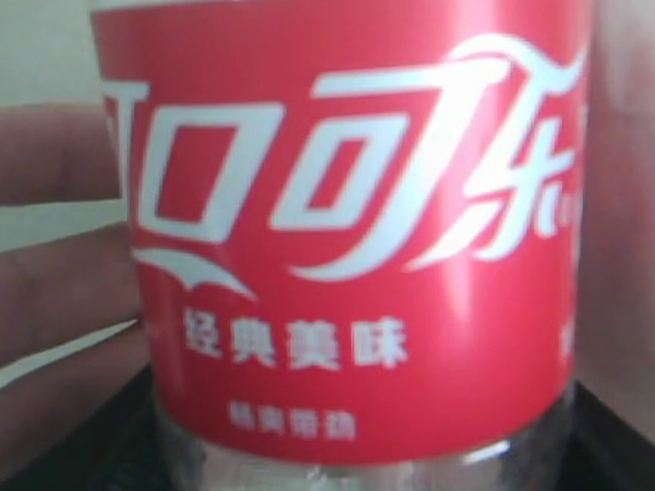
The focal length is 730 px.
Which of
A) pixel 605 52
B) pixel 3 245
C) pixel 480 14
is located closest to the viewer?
pixel 480 14

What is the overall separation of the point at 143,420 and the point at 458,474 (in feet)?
0.13

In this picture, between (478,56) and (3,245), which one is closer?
(478,56)

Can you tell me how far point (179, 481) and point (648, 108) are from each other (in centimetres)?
9.0

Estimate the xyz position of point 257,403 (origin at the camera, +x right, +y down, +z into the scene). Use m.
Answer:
(-0.007, 0.016, 0.077)

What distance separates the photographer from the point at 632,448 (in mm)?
88

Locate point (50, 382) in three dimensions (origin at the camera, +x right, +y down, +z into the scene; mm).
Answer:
(-46, 23, 125)

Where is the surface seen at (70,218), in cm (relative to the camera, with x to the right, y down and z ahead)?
(-7.7, -0.8, 22.0)

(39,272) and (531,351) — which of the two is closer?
(531,351)

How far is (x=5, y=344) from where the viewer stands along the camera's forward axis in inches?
4.55

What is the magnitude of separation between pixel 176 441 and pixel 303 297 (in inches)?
1.20

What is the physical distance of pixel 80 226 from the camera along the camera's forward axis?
0.724 feet

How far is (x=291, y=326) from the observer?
7.3 centimetres

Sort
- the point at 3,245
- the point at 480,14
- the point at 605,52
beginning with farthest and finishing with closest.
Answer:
the point at 3,245
the point at 605,52
the point at 480,14

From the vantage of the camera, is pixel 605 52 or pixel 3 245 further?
pixel 3 245

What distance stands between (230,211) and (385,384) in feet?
0.08

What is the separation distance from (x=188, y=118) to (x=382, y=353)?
1.17 inches

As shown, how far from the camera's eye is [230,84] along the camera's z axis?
0.07 meters

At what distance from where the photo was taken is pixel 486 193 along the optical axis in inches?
2.76

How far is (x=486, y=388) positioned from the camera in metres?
0.08

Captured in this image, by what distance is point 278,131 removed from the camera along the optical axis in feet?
0.22

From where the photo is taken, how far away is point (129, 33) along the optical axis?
0.231ft
